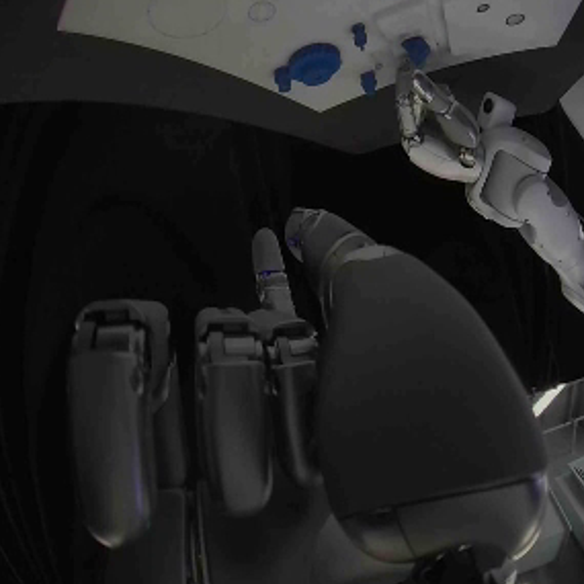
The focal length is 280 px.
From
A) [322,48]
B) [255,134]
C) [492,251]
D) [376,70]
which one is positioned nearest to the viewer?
[322,48]

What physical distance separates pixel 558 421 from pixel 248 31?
341.8cm

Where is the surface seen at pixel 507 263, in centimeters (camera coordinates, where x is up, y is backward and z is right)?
(9.5, -93.6, 91.4)

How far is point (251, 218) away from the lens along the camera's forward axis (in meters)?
0.830

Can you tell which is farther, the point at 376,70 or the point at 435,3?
the point at 376,70

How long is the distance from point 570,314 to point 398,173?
44.56 inches

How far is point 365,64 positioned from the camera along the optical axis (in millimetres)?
299

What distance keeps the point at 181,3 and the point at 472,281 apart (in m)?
1.164

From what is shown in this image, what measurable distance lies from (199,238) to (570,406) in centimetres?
340.1

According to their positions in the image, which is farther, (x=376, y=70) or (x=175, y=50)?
(x=376, y=70)

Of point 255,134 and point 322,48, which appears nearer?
point 322,48

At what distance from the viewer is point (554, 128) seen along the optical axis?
0.908 metres

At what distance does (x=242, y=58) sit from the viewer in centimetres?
25.2

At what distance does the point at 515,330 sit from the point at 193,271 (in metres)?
1.297

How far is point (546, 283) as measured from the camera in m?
0.949

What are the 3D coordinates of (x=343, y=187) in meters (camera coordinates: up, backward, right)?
(0.321, -1.007, 0.192)

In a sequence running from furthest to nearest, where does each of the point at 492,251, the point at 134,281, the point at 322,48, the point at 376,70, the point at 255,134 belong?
the point at 492,251, the point at 255,134, the point at 134,281, the point at 376,70, the point at 322,48

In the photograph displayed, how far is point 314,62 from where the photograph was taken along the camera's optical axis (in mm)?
257

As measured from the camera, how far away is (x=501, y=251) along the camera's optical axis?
931 mm

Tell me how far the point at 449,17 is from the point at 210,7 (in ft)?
0.741

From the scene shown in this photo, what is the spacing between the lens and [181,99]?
0.305m

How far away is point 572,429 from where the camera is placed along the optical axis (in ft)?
5.830

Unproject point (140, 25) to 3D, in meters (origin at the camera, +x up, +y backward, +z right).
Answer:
(0.165, -0.164, -0.129)
